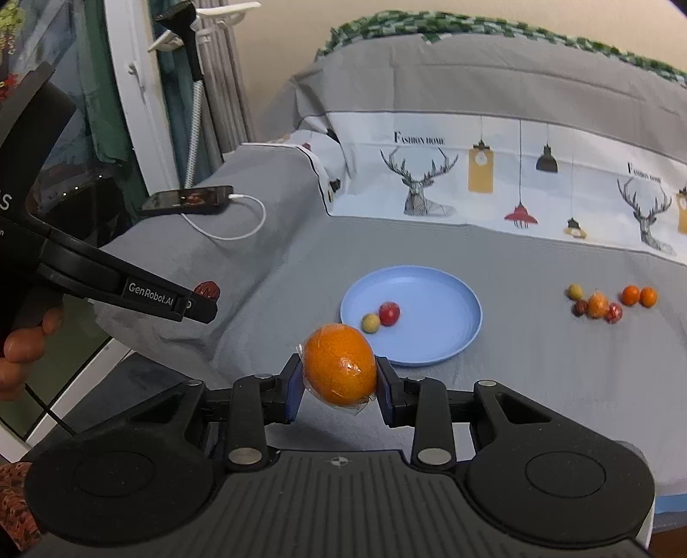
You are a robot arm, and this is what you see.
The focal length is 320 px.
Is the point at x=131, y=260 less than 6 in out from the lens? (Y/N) N
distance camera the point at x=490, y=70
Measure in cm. About 57.1 cm
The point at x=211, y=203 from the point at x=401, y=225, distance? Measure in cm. About 39.0 cm
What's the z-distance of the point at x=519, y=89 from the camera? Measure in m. About 0.560 m
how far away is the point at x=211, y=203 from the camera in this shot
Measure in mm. About 449 mm
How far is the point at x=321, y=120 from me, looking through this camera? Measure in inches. About 30.2 in
